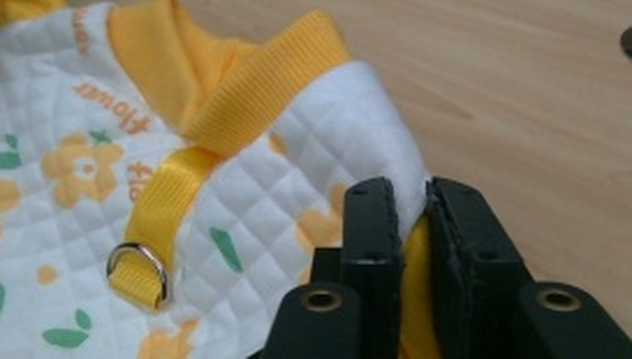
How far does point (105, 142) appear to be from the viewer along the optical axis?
0.590 feet

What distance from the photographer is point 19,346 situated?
0.502ft

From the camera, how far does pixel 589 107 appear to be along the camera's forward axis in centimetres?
22.0

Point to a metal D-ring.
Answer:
(140, 265)

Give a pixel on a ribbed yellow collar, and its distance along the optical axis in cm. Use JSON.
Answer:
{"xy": [258, 86], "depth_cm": 14.3}

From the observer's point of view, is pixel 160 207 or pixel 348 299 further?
pixel 160 207

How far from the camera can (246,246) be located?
0.135 m

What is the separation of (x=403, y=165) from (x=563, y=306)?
1.79 inches

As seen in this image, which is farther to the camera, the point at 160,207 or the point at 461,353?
the point at 160,207

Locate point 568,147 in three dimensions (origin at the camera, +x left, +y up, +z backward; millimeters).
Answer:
(-108, 14, -207)

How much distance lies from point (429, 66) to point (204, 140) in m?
0.135

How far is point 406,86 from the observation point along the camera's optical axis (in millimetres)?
240

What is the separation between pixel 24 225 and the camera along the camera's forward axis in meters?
0.181

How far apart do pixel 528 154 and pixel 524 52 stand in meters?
0.071

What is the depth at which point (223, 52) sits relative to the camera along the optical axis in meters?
0.178

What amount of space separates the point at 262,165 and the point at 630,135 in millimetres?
169

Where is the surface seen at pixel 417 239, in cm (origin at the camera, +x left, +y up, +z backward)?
(-1.9, -1.1, -9.4)

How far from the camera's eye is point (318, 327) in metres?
0.063

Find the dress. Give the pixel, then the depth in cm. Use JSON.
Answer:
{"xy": [38, 225], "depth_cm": 18.0}
